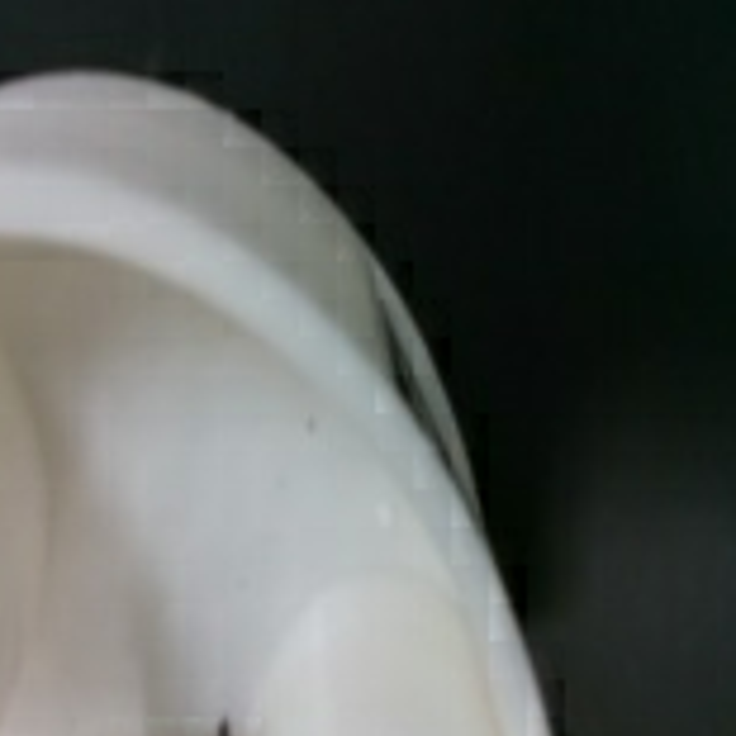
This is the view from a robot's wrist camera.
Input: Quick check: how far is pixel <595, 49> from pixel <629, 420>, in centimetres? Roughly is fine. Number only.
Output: 3
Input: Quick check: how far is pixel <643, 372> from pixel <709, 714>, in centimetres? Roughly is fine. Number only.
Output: 3
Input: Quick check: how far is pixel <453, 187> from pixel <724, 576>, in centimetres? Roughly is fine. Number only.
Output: 5
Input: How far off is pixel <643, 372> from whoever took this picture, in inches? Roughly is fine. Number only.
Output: 4
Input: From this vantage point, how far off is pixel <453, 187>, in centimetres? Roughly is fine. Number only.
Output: 9
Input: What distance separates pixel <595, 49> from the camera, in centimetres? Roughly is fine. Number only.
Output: 9
